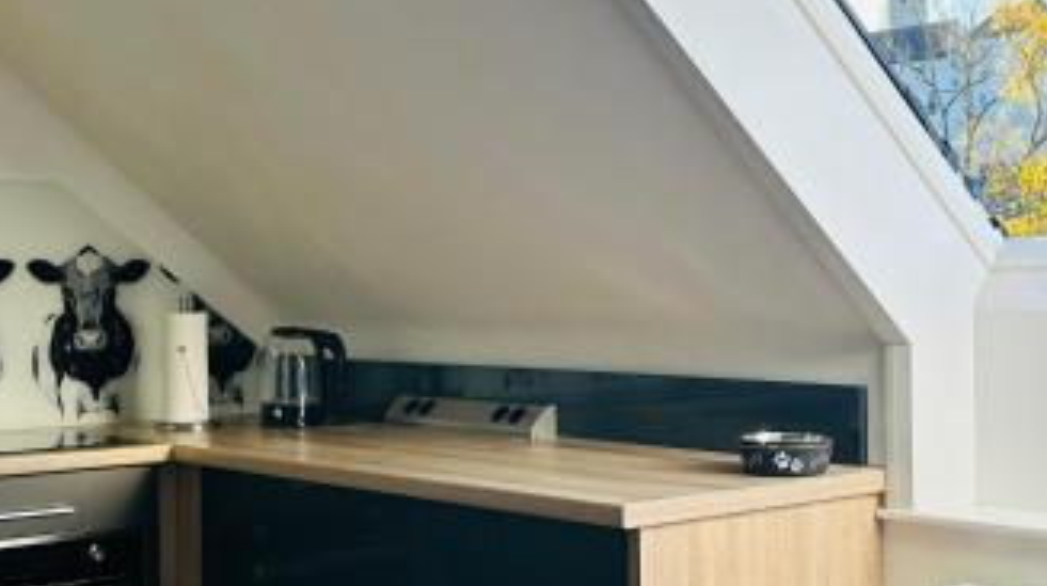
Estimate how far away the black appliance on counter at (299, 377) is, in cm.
409.8
